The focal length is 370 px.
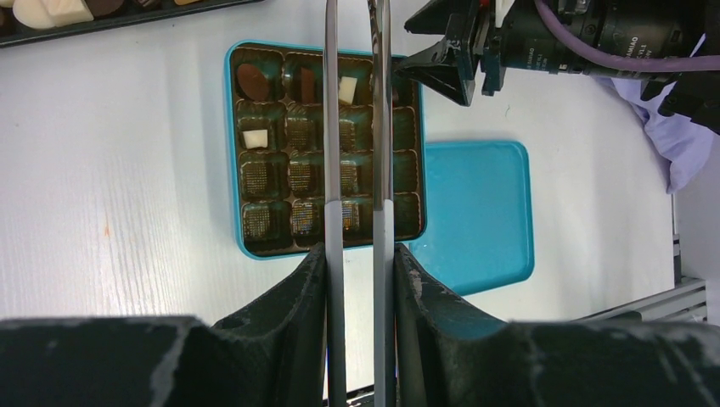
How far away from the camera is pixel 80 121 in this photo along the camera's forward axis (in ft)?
0.979

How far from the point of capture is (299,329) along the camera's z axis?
0.070m

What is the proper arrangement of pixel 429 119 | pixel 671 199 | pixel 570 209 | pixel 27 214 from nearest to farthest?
pixel 27 214, pixel 429 119, pixel 570 209, pixel 671 199

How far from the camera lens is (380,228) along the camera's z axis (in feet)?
0.410

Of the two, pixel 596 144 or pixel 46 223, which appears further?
pixel 596 144

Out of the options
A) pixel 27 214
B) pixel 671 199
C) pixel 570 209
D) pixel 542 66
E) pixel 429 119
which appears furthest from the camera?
pixel 671 199

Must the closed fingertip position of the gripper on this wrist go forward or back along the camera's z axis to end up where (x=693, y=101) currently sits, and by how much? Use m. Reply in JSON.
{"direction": "forward", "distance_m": 0.061}

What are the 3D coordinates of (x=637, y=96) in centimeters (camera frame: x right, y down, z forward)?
(40.5, -16.2, 54.2)

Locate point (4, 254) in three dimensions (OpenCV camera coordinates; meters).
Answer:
(-0.279, 0.039, 0.281)

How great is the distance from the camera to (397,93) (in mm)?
365

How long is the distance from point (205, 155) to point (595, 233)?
1.803 feet

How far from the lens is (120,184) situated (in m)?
0.310

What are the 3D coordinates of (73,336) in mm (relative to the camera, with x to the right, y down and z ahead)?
(-27, 12, 34)

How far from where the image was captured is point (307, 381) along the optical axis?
3.05 inches

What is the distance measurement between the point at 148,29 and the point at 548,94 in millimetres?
485

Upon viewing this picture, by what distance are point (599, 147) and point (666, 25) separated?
0.382 m

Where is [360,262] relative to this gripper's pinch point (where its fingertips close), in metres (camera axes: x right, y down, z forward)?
(-0.004, 0.044, 0.251)

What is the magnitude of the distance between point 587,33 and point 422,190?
0.621ft

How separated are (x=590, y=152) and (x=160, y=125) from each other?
0.565 meters

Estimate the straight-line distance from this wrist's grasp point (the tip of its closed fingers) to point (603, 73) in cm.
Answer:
21.7

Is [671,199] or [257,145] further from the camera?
[671,199]

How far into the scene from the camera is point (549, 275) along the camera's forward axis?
1.694ft

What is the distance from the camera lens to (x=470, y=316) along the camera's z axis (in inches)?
3.00

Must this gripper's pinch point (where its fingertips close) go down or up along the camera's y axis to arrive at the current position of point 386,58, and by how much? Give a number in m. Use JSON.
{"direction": "up", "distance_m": 0.072}

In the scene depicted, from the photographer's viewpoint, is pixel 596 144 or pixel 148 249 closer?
pixel 148 249

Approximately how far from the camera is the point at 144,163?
31.7 cm

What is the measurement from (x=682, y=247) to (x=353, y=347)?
685 mm
